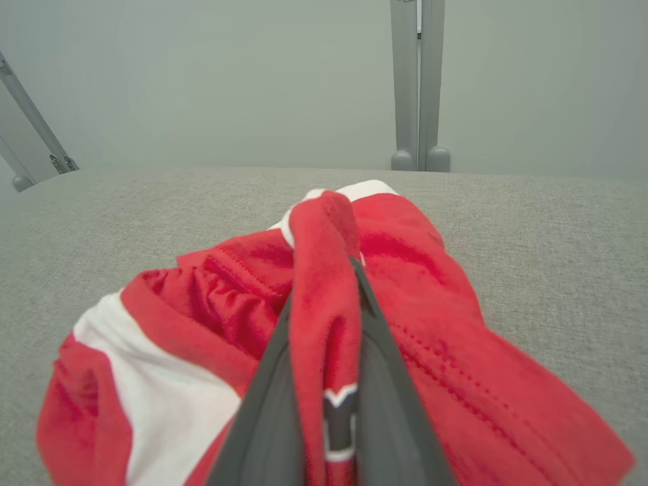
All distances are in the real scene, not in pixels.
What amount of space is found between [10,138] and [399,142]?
1008mm

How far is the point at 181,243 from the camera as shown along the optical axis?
263mm

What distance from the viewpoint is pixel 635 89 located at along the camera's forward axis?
44.2 cm

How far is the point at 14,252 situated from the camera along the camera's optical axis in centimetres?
30.6

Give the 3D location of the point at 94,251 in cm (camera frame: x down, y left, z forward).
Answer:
(0.7, 19.5, 27.7)

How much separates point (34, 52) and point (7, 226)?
2.184 ft

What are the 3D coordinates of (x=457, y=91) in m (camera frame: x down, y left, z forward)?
(-0.240, -0.211, 0.527)

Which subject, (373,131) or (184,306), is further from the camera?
(373,131)

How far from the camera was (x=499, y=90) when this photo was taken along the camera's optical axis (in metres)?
0.506

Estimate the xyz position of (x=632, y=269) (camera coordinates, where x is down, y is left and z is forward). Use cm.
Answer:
(1.5, -16.8, 17.9)

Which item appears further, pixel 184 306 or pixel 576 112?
pixel 576 112

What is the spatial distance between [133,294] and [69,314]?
15.5 cm

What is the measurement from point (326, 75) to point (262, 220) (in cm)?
40.6

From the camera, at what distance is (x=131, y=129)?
807mm

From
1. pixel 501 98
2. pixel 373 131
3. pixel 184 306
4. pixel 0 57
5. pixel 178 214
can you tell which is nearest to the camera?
pixel 184 306

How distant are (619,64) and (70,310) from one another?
26.36 inches

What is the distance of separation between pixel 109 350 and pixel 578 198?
0.300m

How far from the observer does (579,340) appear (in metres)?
0.152

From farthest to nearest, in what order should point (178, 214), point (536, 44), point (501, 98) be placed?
point (501, 98) → point (536, 44) → point (178, 214)

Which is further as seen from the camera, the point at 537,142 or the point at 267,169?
the point at 537,142

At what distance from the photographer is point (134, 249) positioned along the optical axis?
0.882 ft

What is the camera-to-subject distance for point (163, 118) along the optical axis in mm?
751

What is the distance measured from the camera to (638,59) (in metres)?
0.421
